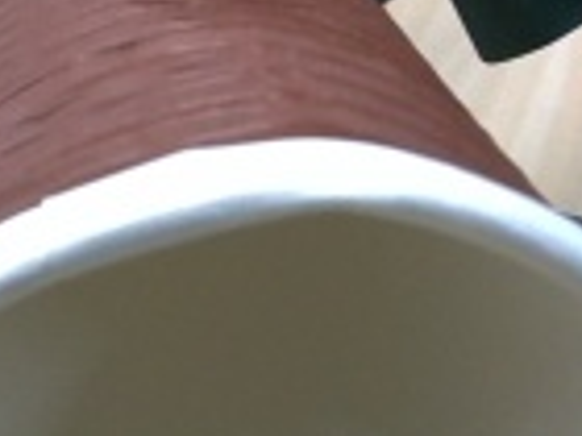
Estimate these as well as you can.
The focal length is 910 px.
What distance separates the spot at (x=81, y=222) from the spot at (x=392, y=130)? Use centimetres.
2.1 centimetres.
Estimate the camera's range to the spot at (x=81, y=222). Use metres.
0.049 metres.
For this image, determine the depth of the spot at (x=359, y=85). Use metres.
0.064 metres.
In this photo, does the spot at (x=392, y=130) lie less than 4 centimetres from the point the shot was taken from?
No.
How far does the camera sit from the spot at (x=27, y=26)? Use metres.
0.069 metres.
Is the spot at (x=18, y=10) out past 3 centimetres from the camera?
Yes.
